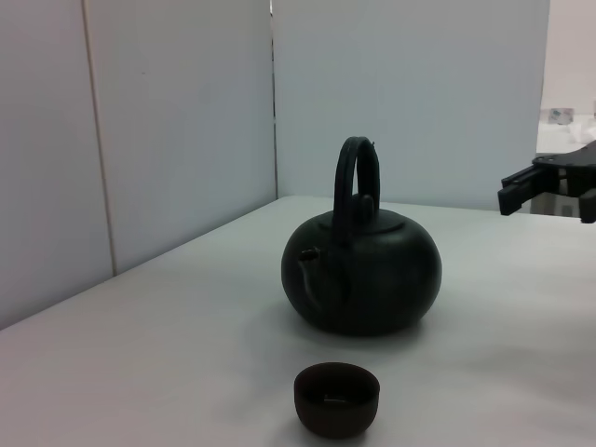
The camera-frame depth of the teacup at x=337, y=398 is 361 millimetres.
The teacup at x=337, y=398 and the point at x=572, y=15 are 2093 millimetres apart.
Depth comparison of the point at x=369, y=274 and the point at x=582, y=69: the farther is the point at x=582, y=69.
